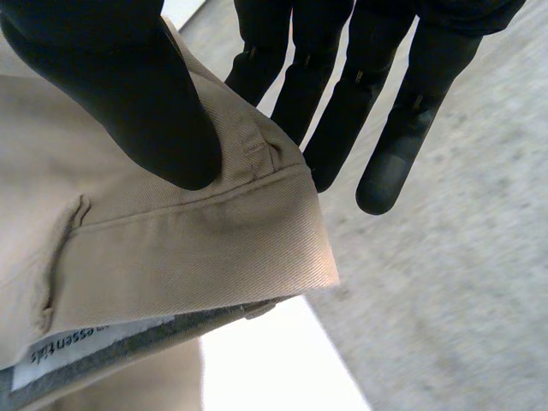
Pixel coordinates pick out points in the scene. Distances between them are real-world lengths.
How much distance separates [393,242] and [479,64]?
0.341 metres

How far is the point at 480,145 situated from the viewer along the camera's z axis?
56.3 cm

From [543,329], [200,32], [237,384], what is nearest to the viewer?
[237,384]

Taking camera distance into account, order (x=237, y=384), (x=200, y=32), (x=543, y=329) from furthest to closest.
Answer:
(x=200, y=32), (x=543, y=329), (x=237, y=384)

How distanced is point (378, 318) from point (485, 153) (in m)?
0.337

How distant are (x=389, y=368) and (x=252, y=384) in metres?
0.315

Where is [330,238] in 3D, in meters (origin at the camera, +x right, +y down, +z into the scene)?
(0.117, 0.070, 0.661)

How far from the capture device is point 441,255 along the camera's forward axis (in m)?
0.572

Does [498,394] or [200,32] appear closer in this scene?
[498,394]

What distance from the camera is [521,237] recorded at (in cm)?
52.5

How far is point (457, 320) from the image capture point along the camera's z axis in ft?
1.809

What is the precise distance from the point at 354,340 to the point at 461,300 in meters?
0.197

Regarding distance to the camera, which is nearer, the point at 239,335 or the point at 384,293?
the point at 239,335

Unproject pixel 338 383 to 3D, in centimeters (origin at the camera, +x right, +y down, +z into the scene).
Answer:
(11.3, 30.1, 55.9)

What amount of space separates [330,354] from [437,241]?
0.274m

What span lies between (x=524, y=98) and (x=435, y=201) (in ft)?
0.698

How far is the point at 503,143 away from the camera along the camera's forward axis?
54.8 centimetres

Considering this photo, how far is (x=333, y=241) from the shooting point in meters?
0.657

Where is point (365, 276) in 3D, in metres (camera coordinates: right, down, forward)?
(0.174, 0.136, 0.624)

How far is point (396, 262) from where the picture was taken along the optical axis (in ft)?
1.978

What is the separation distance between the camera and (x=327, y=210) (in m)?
0.669

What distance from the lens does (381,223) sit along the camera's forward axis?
0.622 m
